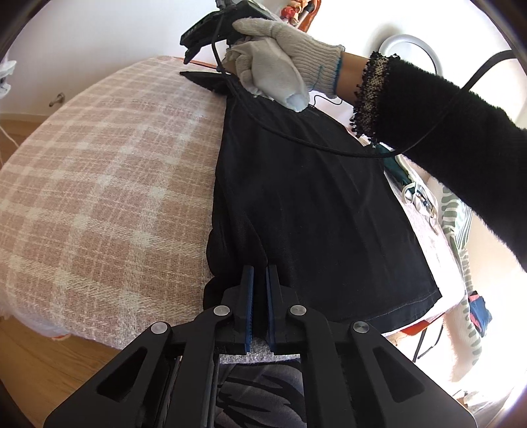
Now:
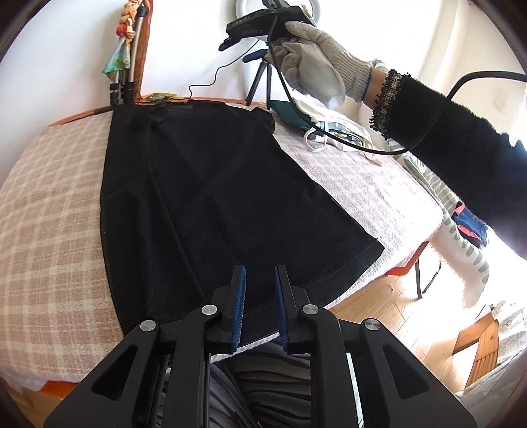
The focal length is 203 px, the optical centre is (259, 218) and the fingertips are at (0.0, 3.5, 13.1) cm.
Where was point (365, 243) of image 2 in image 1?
[432, 289]
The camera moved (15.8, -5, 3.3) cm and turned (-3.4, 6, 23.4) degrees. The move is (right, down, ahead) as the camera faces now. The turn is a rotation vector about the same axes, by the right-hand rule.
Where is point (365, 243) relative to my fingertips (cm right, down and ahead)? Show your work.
Same point in image 1: (432, 289)
Lens distortion: too large to triangulate
Estimated depth ≈ 24.2 cm
Right of the camera ≈ 14.2 cm
Down from the camera ≈ 3.4 cm
Offset = (right, down, depth) - fingertips = (14.2, 3.4, 24.2) - (0.0, 3.5, 13.1) = (14.2, -0.1, 11.1) cm
Is that point where the fingertips would close? no
